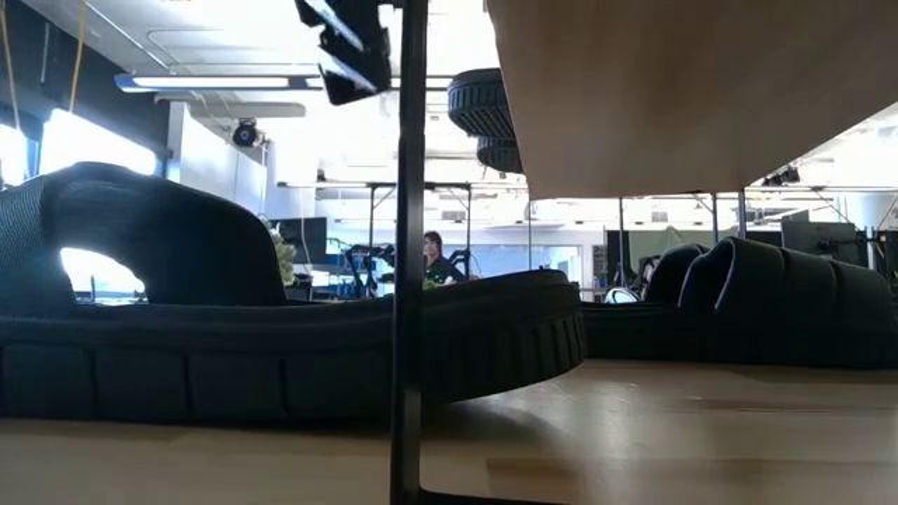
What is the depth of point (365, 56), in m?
0.34
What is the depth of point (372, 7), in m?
0.30
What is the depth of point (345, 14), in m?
0.30
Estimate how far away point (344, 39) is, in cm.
35.5
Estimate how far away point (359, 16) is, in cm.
30.1
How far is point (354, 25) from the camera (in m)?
0.30
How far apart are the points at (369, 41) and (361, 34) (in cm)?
0.7
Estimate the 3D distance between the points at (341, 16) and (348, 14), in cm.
0.5
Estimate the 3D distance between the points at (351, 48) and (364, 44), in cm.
5.8
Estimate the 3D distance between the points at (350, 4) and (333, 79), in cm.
11.9
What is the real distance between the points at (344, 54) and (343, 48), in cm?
0.8
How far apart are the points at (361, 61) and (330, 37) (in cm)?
4.7
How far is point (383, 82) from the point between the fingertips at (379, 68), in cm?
1.4
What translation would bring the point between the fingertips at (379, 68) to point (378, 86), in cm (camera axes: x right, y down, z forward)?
-0.3, 0.8, 1.1
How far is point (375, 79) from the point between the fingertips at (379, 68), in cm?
1.5
